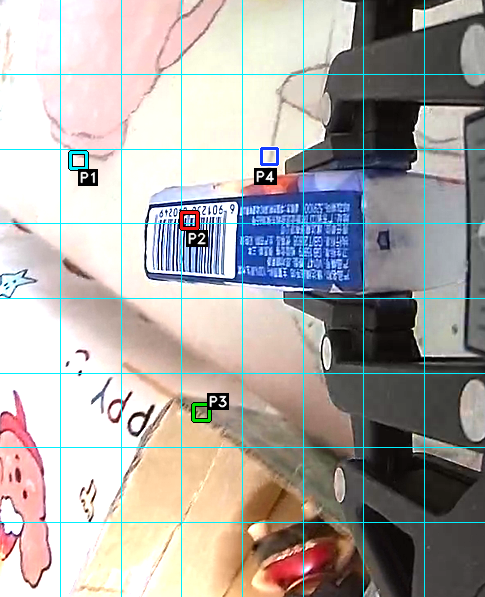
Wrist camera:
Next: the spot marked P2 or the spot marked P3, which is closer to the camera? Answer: the spot marked P2
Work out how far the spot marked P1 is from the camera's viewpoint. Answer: 457 millimetres
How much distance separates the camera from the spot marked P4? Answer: 286 millimetres
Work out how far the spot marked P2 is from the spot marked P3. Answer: 122 millimetres
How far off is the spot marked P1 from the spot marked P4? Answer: 225 millimetres
